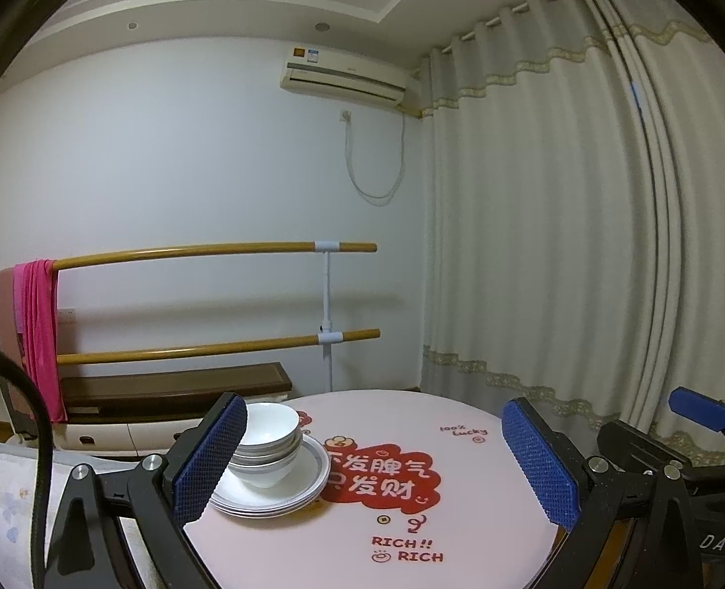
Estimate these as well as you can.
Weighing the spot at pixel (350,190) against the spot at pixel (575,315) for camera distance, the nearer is the spot at pixel (575,315).
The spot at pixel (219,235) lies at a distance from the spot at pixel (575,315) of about 6.0 ft.
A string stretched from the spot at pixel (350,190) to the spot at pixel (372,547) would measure 6.3 ft.
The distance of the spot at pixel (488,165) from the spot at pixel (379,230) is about 2.7 ft.
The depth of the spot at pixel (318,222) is 6.2 ft.
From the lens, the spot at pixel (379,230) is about 6.8 ft away.
